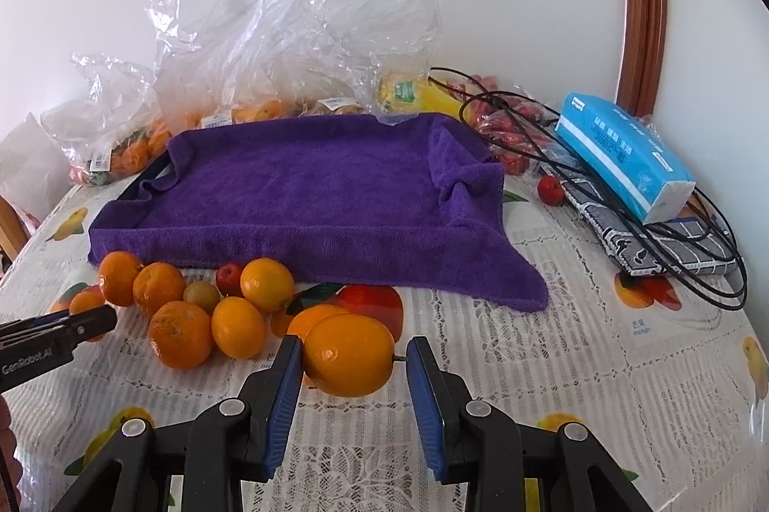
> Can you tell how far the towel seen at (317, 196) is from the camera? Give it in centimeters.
29.4 centimeters
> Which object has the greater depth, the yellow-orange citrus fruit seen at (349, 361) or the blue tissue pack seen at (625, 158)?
the blue tissue pack
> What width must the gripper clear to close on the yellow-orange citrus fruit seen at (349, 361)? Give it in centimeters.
3.0 centimeters
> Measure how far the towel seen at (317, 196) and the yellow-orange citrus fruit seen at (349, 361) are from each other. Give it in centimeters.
21.4 centimeters
